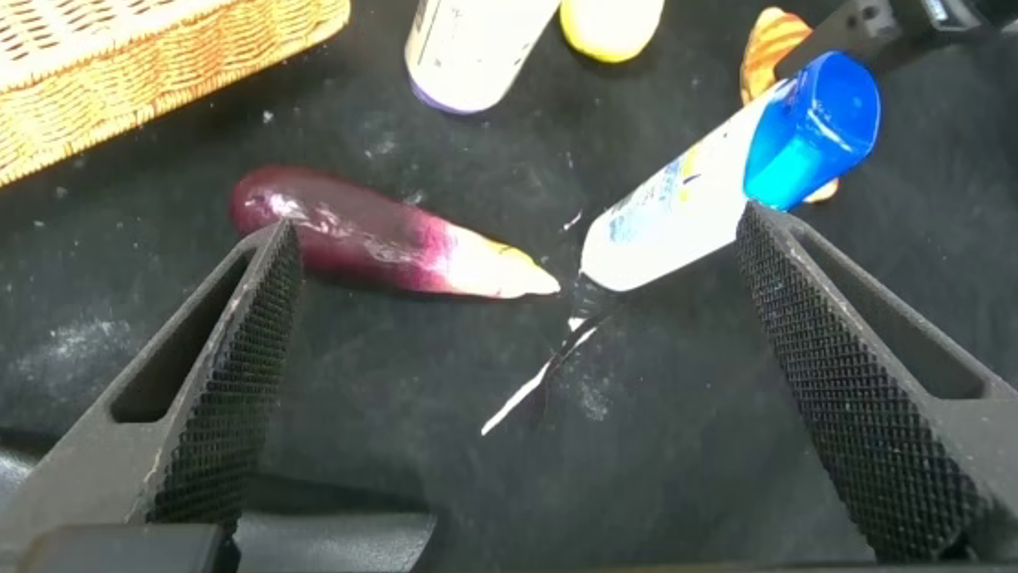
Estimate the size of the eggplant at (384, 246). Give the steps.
Real size ≈ 15.1 cm
Opposite edges: (232, 192), (522, 295)
Size in the image = √((522 - 232)² + (295 - 192)²) = 308 px
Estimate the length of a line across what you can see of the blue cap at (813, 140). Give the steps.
Real size ≈ 3.7 cm
Opposite edges: (778, 94), (839, 174)
Size in the image = √((839 - 778)² + (174 - 94)²) = 101 px
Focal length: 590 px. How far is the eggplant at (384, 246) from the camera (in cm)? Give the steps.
Depth = focal length · real size / size in the image = 590 · 15.1 / 308 = 28.9 cm
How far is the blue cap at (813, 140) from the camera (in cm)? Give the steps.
Depth = focal length · real size / size in the image = 590 · 3.7 / 101 = 21.6 cm
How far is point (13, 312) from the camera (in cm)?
25.1
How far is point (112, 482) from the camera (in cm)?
6.7
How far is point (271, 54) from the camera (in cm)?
31.9
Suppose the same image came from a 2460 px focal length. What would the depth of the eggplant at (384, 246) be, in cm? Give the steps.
Depth = focal length · real size / size in the image = 2460 · 15.1 / 308 = 120.6 cm
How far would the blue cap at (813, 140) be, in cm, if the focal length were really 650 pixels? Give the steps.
Depth = focal length · real size / size in the image = 650 · 3.7 / 101 = 23.8 cm
